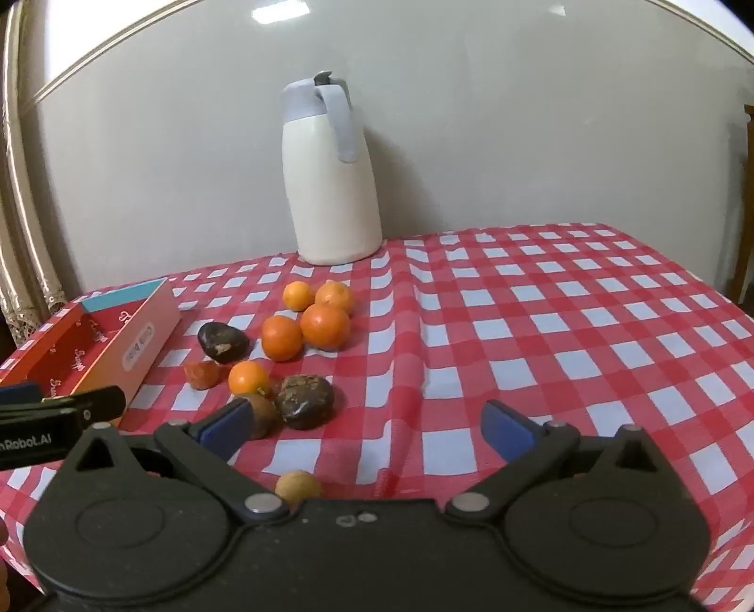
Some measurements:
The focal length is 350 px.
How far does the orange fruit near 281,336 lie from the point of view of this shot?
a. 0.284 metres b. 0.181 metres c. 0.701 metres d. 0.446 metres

a.

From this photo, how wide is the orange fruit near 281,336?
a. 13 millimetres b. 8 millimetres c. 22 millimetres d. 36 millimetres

d.

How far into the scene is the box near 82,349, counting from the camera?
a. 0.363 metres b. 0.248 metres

a.

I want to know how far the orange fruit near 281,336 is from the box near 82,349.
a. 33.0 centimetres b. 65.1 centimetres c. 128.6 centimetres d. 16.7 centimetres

a.

